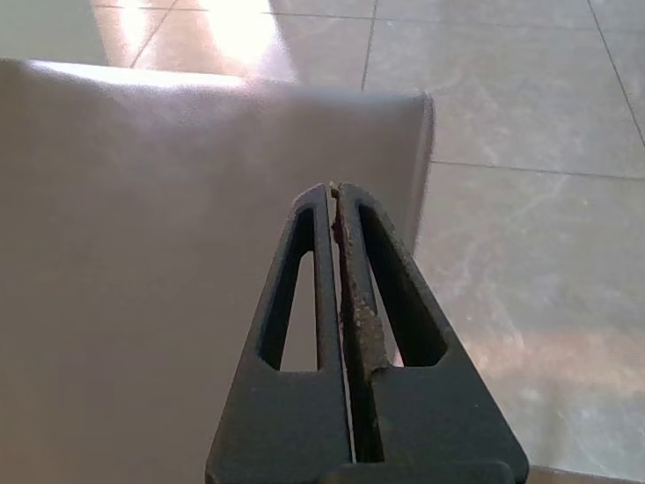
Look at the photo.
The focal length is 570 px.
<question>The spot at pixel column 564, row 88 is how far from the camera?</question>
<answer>The depth is 133.6 centimetres.</answer>
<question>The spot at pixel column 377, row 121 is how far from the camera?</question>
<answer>The depth is 30.2 centimetres.</answer>
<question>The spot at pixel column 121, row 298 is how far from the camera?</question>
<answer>The depth is 23.2 centimetres.</answer>
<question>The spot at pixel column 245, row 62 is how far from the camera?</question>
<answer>The depth is 144.7 centimetres.</answer>
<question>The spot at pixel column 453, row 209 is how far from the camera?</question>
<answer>The depth is 108.5 centimetres.</answer>
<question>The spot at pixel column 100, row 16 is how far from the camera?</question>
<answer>The depth is 165.0 centimetres.</answer>
